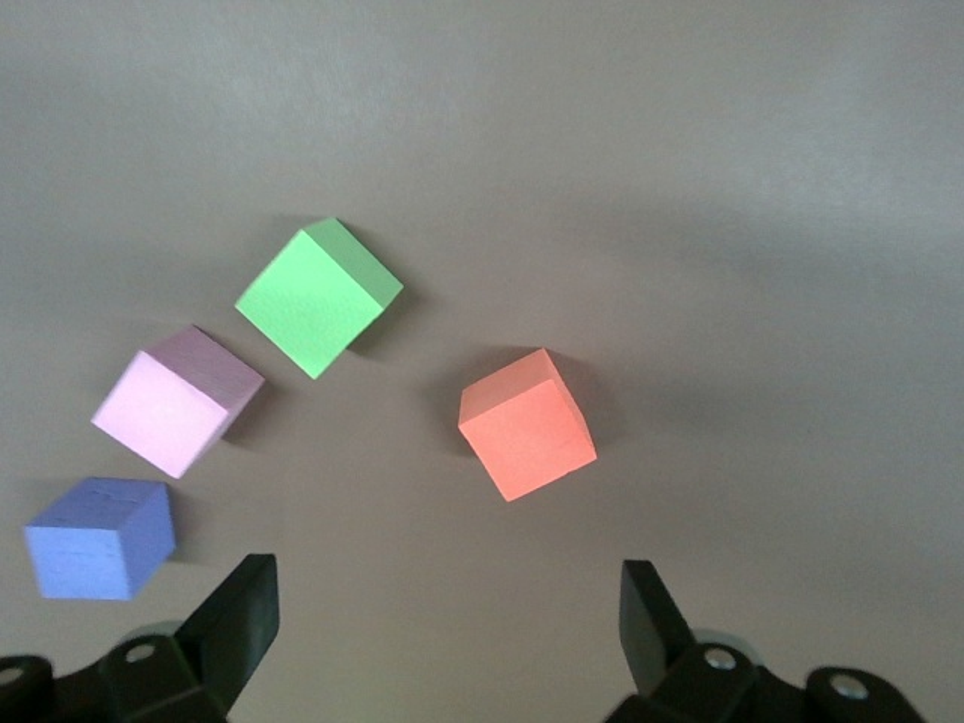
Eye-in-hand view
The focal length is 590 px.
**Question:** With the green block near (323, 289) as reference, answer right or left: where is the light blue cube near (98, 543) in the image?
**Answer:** left

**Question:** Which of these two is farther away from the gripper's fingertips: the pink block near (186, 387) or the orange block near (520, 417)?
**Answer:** the pink block

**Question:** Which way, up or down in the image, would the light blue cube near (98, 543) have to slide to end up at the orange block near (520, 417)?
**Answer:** up

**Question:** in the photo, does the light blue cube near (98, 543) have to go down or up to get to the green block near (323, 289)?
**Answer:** up

